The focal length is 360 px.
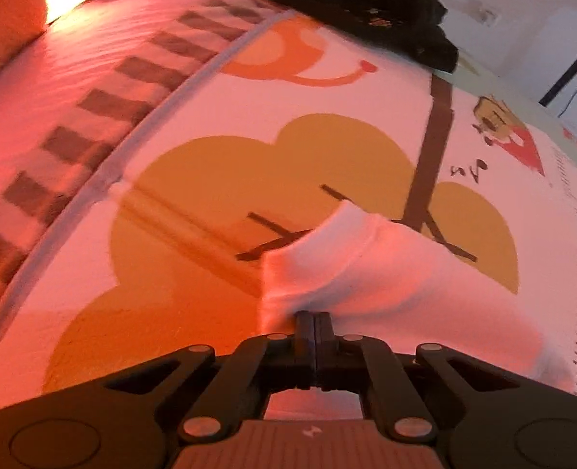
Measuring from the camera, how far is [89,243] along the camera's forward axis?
0.21 meters

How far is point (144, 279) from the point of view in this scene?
21.4 centimetres

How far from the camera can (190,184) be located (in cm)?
25.0

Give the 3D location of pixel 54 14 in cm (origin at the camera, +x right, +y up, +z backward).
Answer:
(-29.8, 27.1, -31.8)

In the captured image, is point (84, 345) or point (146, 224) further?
point (146, 224)

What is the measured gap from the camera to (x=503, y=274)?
0.960ft

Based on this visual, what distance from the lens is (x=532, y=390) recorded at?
6.0 cm

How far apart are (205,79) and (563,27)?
1545 millimetres

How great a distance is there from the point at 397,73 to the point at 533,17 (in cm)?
128.6

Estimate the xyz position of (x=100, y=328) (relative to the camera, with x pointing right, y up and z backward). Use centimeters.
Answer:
(-11.5, -5.7, -19.3)

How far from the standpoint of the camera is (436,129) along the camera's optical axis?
0.35 meters

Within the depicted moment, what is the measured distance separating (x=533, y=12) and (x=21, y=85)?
5.401 feet

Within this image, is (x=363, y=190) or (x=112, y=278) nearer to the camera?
(x=112, y=278)

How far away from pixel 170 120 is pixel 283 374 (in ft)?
0.77

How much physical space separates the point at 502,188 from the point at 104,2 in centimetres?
54.8

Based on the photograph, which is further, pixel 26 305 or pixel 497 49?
pixel 497 49

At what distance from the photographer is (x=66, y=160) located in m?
0.25

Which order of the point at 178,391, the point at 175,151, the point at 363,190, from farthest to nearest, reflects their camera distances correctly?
the point at 363,190, the point at 175,151, the point at 178,391

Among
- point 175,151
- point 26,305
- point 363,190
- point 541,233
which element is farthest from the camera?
point 541,233

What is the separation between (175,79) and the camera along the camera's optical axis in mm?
310

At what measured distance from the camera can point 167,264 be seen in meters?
0.22

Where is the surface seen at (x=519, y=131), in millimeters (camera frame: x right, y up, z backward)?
(353, 159, -457)

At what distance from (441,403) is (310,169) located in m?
0.23
